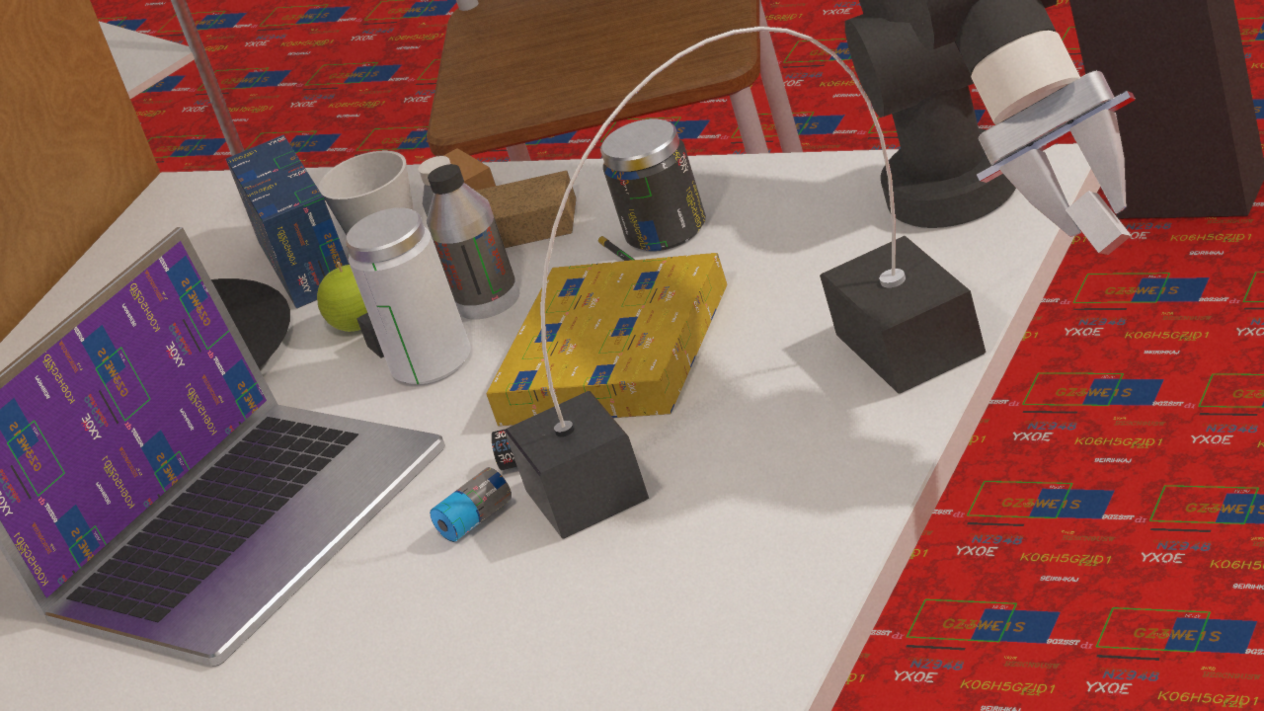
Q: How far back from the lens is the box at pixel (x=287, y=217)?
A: It's roughly 2.78 m from the lens.
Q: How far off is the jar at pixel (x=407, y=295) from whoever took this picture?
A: I'd estimate 2.59 m.
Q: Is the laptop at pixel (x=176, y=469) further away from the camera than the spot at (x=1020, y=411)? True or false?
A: false
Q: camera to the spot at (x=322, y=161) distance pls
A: The camera is 4.96 m from the spot at (x=322, y=161).
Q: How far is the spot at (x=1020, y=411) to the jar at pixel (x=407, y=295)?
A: About 1.39 m, straight-line.
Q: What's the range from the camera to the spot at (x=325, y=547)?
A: The camera is 2.45 m from the spot at (x=325, y=547).
